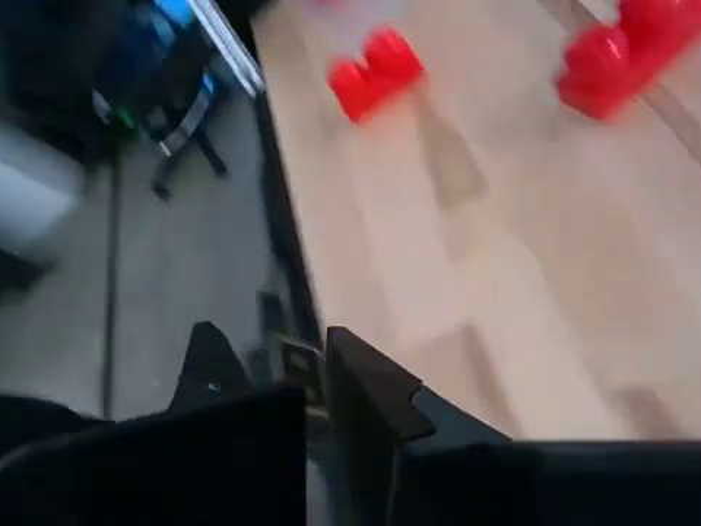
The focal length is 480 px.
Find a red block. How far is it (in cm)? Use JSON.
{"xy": [364, 85], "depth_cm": 34.3}
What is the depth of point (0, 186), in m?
2.67
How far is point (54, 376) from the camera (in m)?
2.26
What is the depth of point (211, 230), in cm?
187.4
